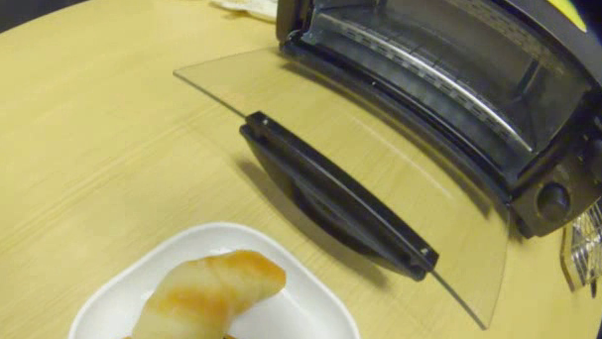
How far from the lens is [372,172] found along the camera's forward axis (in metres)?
0.279

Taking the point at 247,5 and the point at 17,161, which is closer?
the point at 17,161

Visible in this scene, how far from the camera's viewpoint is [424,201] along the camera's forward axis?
0.278 m

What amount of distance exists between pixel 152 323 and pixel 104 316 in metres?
0.054

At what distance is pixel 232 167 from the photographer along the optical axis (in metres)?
0.237

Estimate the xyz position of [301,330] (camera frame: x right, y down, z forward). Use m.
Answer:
(0.007, 0.104, 0.166)

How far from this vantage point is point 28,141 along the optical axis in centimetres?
19.7

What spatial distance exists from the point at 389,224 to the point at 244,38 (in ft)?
1.120

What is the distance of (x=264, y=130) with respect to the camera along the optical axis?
20.1 centimetres

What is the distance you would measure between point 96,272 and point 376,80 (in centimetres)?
32.8

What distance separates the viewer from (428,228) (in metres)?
0.258

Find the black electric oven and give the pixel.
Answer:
(460, 73)

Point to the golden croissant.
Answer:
(193, 322)

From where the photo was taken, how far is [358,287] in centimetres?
20.1

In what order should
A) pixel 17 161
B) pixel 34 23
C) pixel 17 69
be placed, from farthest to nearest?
pixel 34 23
pixel 17 69
pixel 17 161

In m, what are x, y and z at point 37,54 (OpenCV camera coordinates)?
(-0.320, -0.202, 0.291)

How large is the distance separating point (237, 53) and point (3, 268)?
0.351 m

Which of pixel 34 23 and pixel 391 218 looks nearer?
pixel 391 218

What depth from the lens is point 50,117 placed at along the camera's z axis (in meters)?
0.221
